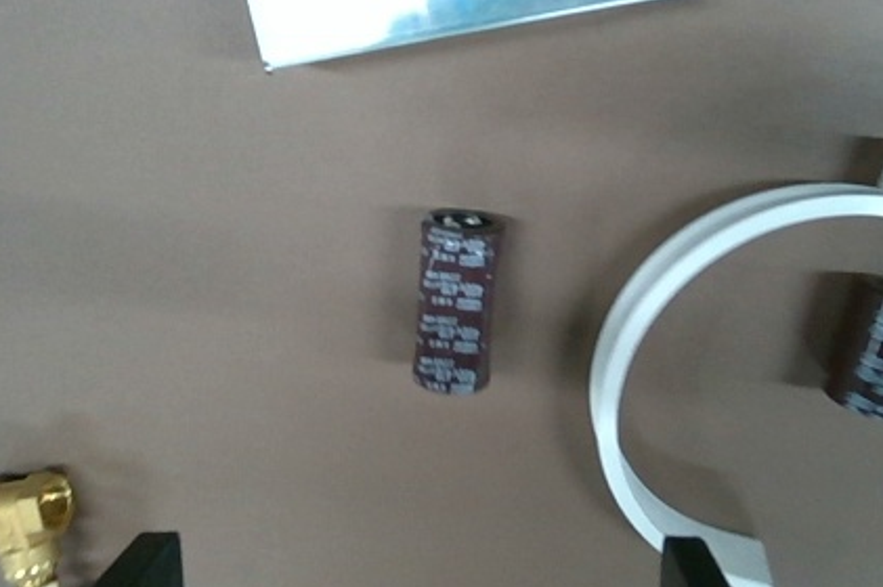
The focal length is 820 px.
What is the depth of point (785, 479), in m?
0.334
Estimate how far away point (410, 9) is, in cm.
23.9
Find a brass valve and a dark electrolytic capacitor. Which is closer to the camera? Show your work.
Brass valve: pixel (15, 514), depth ≈ 31.9 cm
Dark electrolytic capacitor: pixel (458, 242), depth ≈ 27.3 cm
Depths: 27.3 < 31.9
Closer to the camera: dark electrolytic capacitor
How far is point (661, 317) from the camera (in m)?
0.311
